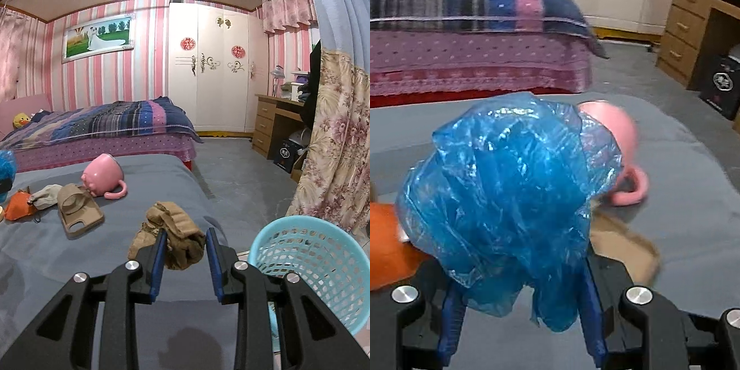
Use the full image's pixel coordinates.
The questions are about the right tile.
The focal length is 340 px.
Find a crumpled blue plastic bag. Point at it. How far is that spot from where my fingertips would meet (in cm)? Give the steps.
Where the fingertips would meet: at (519, 237), depth ≈ 13.1 cm
Crumpled blue plastic bag: at (510, 195), depth ≈ 7.9 cm
Forward = object depth - fingertip depth = 7.9 - 13.1 = -5.2 cm
Right of the fingertips ≈ -0.2 cm
Down from the fingertips ≈ -2.4 cm
Straight-line distance = √(forward² + right² + down²) = √((-5.2)² + (-0.2)² + (-2.4)²) = 5.7 cm
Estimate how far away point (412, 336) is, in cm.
6.5
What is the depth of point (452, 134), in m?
0.088
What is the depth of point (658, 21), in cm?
256.2
